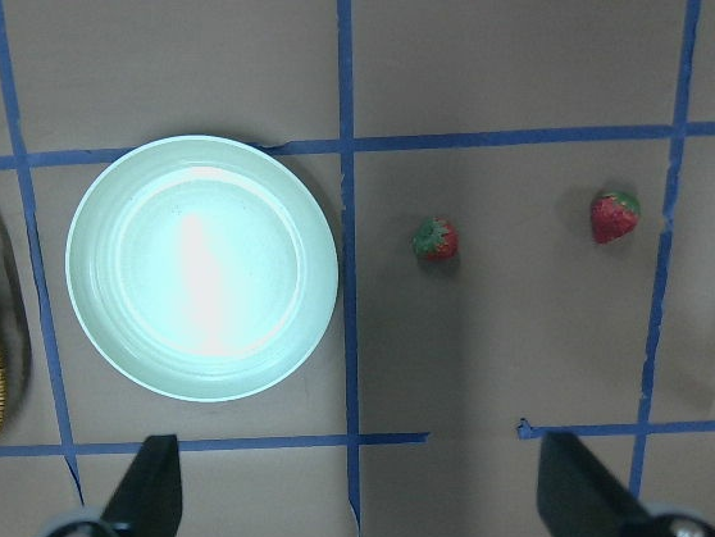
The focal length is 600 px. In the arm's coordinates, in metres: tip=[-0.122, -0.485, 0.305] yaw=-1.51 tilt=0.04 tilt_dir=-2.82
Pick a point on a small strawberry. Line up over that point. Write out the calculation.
Small strawberry: pixel (616, 210)
Where the gripper would land: (335, 262)
Offset right in the picture ≈ 0.198 m
Offset up in the picture ≈ 0.034 m
Picture right, in the arm's axes = (cos(yaw), sin(yaw)) = (cos(-1.51), sin(-1.51)) = (0.061, -0.998)
Picture up, in the arm's axes = (-sin(yaw), cos(yaw)) = (0.998, 0.061)
Move = offset right · picture right + offset up · picture up = 0.198 · (0.061, -0.998) + 0.034 · (0.998, 0.061) = (0.046, -0.196) m
Target = tip + move = (-0.122, -0.485) + (0.046, -0.196) = (-0.076, -0.681) m
Distance to move = √(0.046² + (-0.196)²) = 0.201 m
Lined up already (within 0.02 m)? 0.201 ≥ 0.02, so no
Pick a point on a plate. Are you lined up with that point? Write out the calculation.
Plate: pixel (200, 250)
Where the gripper would land: (335, 262)
Offset right in the picture ≈ -0.100 m
Offset up in the picture ≈ 0.009 m
Picture right, in the arm's axes = (cos(yaw), sin(yaw)) = (cos(-1.51), sin(-1.51)) = (0.061, -0.998)
Picture up, in the arm's axes = (-sin(yaw), cos(yaw)) = (0.998, 0.061)
Move = offset right · picture right + offset up · picture up = -0.100 · (0.061, -0.998) + 0.009 · (0.998, 0.061) = (0.003, 0.100) m
Target = tip + move = (-0.122, -0.485) + (0.003, 0.100) = (-0.119, -0.385) m
Distance to move = √(0.003² + 0.100²) = 0.100 m
Lined up (within 0.02 m)? 0.100 ≥ 0.02, so no
